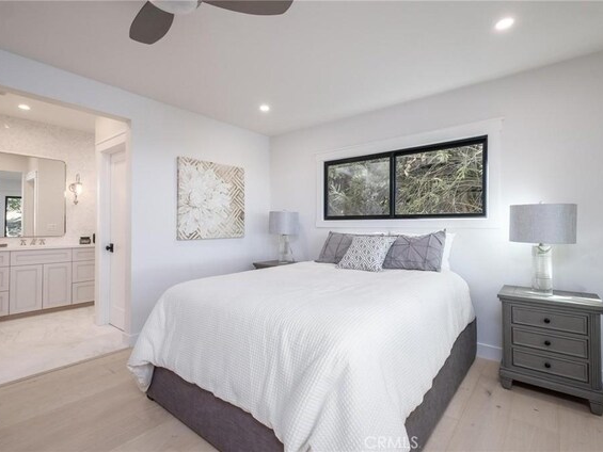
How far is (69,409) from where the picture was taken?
6.49ft

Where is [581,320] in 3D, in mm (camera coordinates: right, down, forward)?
(1833, 619, 2027)

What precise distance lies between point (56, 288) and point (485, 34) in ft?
18.1

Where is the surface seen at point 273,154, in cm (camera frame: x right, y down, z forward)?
(-41, -107, 455)

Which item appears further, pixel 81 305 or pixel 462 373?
pixel 81 305

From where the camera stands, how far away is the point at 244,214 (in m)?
4.20

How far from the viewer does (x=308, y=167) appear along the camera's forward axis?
4.14 meters

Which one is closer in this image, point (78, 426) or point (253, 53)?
point (78, 426)

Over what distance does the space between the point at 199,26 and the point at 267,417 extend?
2306mm

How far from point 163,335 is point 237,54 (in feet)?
6.85

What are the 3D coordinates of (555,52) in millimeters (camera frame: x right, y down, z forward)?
(1919, -1312, 2333)

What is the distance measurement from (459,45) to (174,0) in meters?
1.92

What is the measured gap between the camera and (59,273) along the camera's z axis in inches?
166

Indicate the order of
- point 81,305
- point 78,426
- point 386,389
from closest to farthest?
point 386,389
point 78,426
point 81,305

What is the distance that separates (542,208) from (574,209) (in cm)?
21

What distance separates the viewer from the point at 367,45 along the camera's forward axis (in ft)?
7.31

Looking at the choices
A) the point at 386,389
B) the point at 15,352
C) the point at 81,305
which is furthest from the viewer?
the point at 81,305

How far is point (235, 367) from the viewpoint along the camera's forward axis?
4.91 ft

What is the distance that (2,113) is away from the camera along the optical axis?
393cm

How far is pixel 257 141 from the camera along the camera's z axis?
4.42 m

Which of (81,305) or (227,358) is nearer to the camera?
(227,358)

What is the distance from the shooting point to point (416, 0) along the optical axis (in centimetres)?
179

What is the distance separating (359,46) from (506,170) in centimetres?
167
